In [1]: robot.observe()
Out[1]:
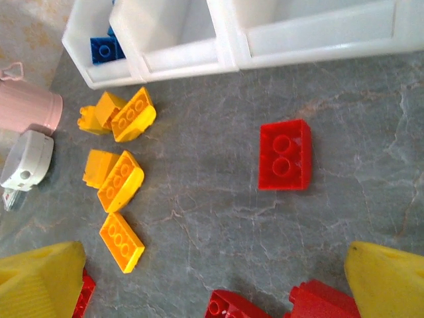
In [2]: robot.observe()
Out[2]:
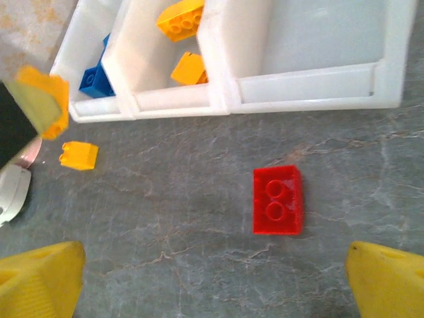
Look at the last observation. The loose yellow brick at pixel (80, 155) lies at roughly 33.5 centimetres from the camera.
